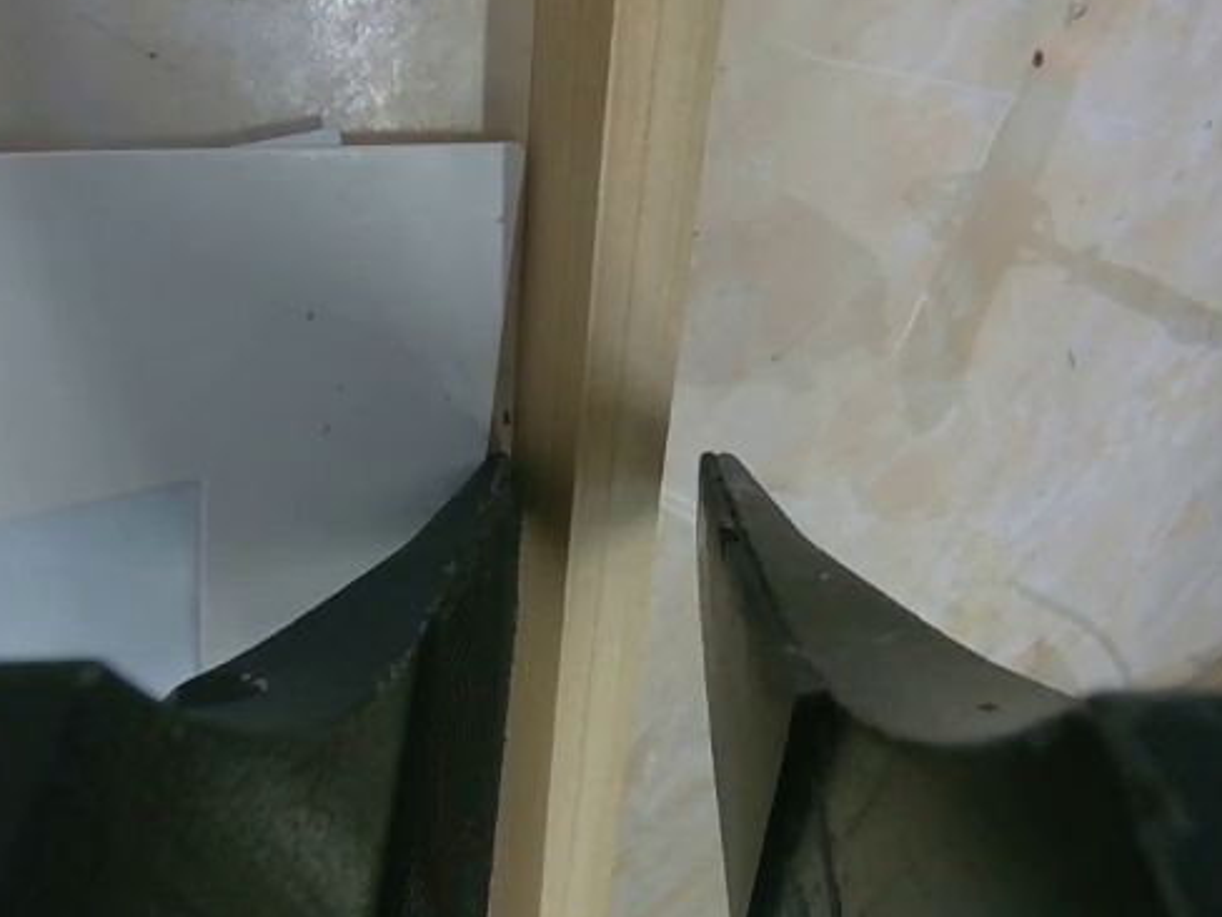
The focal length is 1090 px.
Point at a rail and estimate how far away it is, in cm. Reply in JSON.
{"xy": [619, 116], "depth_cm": 12.2}
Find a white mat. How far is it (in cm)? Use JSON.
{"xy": [6, 314], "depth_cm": 10.2}
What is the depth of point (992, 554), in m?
0.258
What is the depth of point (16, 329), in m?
0.103
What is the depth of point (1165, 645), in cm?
37.5
